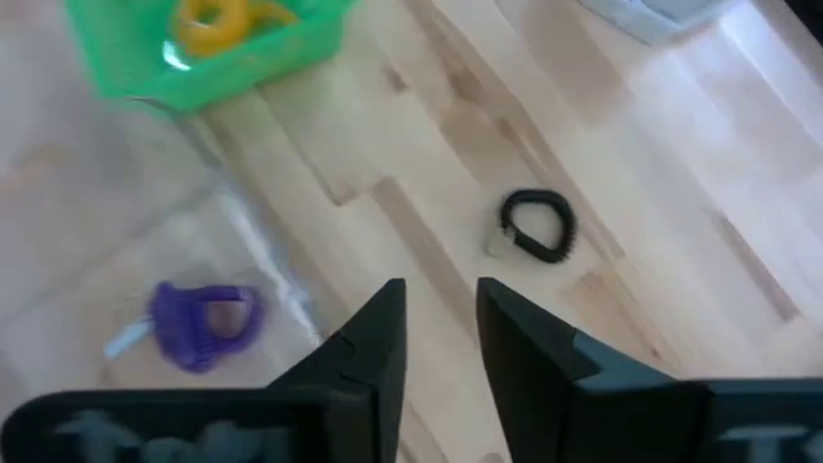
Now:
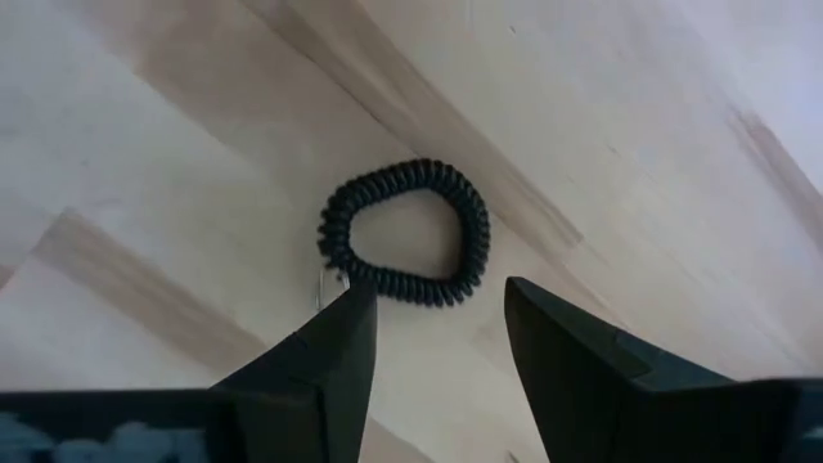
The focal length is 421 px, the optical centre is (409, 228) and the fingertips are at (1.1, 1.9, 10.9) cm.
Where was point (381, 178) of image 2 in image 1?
[531, 190]
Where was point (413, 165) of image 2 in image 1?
[543, 192]
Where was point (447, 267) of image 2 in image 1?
[556, 244]
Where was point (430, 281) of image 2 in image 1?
[546, 249]
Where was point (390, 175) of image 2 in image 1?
[535, 190]
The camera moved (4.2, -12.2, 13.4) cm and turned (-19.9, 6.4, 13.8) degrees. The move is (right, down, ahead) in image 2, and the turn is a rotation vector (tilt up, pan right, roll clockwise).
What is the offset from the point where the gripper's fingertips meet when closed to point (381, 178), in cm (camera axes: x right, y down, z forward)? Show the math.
Same point in image 1: (531, 190)
Lens distortion: small
With the camera's turn undone = (531, 190) rotated by (19.9, -6.4, -13.8) degrees = (460, 10)
Parallax in y = 10 − 178 = -168 px
Pixels from centre = 10 − 228 = -218 px
Depth = (focal length × move down − pixels from centre × move ahead) / parallax = (421 × (-12.2) − (-218) × 13.4) / (-168) = (-5136.2 − (-2921.2)) / (-168) = -2215 / (-168) = 13.2 cm
Right of the camera = (x − centre x) × depth / focal length = (381 − 409) × 13.2 / 421 = -0.9 cm
Down from the camera = (y − centre y) × depth / focal length = (178 − 228) × 13.2 / 421 = -1.6 cm
From the fingertips = (right, down, depth) − fingertips = (-0.9, -1.6, 13.2) − (1.1, 1.9, 10.9) = (-2.0, -3.5, 2.3) cm
Between the fingers? no
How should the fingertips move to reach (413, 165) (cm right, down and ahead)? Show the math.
Same point in image 1: (543, 192)
Lens distortion: small
With the camera's turn undone = (543, 192) rotated by (19.9, -6.4, -13.8) degrees = (472, 9)
Parallax in y = 9 − 165 = -156 px
Pixels from centre = 9 − 228 = -219 px
Depth = (focal length × move down − pixels from centre × move ahead) / parallax = (421 × (-12.2) − (-219) × 13.4) / (-156) = (-5136.2 − (-2934.6)) / (-156) = -2201.6 / (-156) = 14.1 cm
Right of the camera = (x − centre x) × depth / focal length = (413 − 409) × 14.1 / 421 = 0.1 cm
Down from the camera = (y − centre y) × depth / focal length = (165 − 228) × 14.1 / 421 = -2.1 cm
From the fingertips = (right, down, depth) − fingertips = (0.1, -2.1, 14.1) − (1.1, 1.9, 10.9) = (-1.0, -4.0, 3.2) cm
Between the fingers? no
